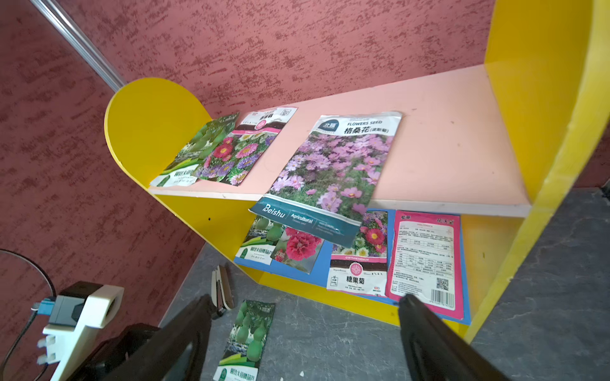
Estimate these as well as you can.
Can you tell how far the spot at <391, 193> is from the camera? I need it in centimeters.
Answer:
18.8 centimeters
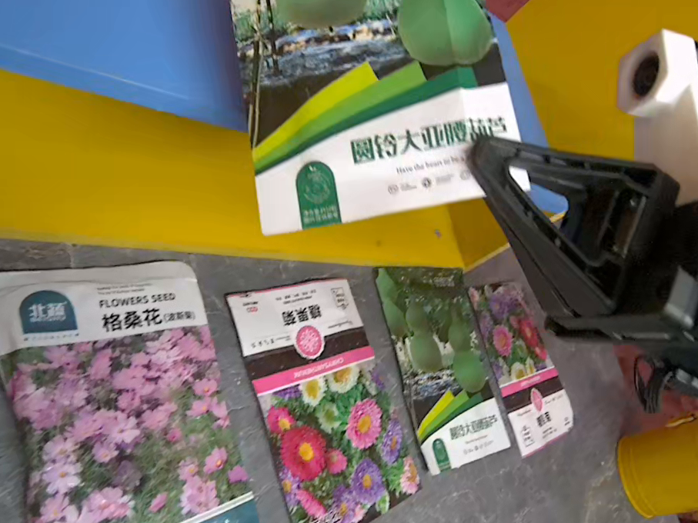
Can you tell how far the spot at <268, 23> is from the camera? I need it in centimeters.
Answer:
22.6 centimeters
